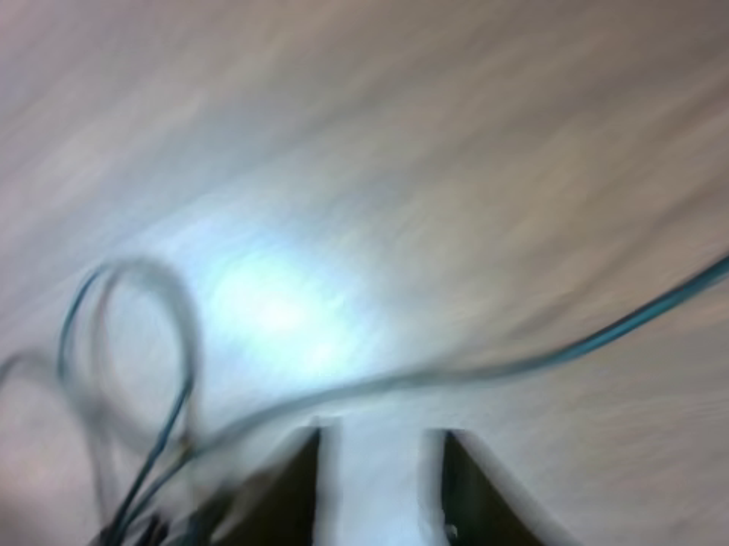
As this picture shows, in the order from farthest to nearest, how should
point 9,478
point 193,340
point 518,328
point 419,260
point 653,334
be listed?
point 9,478
point 193,340
point 419,260
point 518,328
point 653,334

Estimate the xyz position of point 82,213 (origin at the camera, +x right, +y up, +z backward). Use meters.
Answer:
(-0.204, 0.044, -0.365)

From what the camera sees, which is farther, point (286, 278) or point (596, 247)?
point (286, 278)

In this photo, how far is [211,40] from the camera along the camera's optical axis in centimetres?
30.5

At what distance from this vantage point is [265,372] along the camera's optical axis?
0.980ft

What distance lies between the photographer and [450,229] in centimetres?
24.4

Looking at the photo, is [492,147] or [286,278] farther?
[286,278]

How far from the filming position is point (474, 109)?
235mm

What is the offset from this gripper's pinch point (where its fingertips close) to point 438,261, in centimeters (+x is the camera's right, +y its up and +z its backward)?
(3.3, 4.0, -15.3)

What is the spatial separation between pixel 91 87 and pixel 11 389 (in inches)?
9.99

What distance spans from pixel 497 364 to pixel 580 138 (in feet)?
0.366

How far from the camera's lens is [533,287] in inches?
8.94

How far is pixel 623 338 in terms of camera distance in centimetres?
21.1

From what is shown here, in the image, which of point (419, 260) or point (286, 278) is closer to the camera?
point (419, 260)

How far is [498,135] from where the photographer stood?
0.758ft

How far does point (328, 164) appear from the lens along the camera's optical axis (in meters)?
0.273

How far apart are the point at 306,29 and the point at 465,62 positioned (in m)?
0.096

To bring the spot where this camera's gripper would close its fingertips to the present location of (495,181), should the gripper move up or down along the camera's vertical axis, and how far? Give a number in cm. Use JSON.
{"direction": "up", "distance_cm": 7.9}

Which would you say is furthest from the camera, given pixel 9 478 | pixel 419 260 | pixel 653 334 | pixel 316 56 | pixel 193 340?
pixel 9 478

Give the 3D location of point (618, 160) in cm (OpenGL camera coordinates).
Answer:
(11.1, 4.9, -20.8)

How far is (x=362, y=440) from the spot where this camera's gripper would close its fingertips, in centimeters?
18.6

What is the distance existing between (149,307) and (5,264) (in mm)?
165

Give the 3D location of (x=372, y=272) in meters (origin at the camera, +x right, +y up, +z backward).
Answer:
(0.005, 0.000, -0.264)

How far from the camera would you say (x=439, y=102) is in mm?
243

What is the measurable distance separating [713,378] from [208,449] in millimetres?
284

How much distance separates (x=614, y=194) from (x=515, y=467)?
13.6cm

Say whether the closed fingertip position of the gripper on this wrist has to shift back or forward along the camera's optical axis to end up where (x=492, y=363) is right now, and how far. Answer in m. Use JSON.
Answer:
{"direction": "forward", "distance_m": 0.142}
